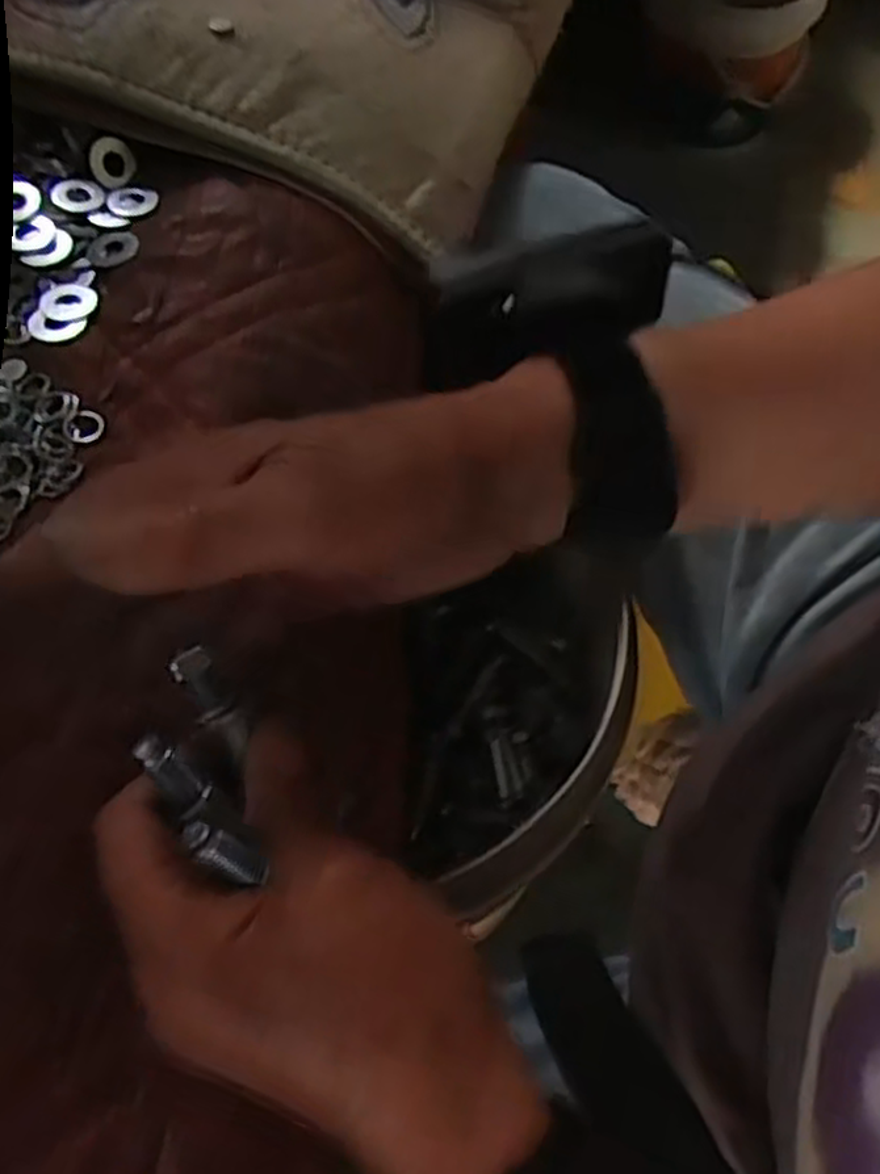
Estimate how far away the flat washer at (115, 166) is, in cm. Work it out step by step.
Opposite edges: (111, 136), (111, 190)
Physical size: about 2.4 cm
Size in the image = 190 - 136 = 54 px
Focal length: about 940 px
Depth = focal length * physical size / size in the image = 940 * 2.4 / 54 = 41.8 cm
